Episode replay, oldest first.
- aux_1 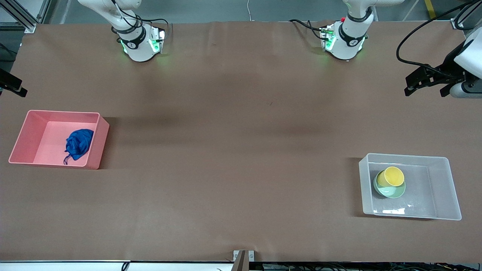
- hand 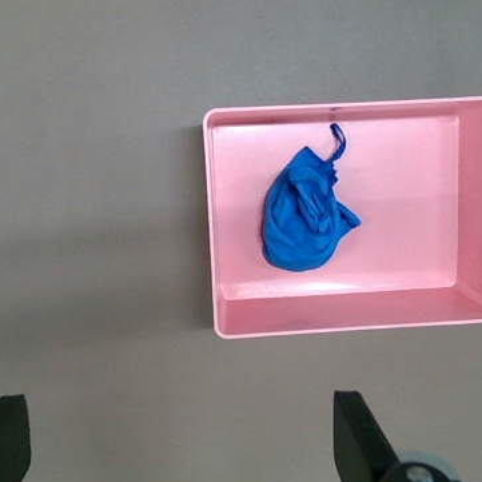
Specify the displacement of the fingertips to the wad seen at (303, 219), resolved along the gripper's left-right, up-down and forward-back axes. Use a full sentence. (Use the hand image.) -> Measured from the fingertips in the gripper frame, the wad seen at (303, 219) lies 11.5 cm right, 0.4 cm up and 42.7 cm forward.
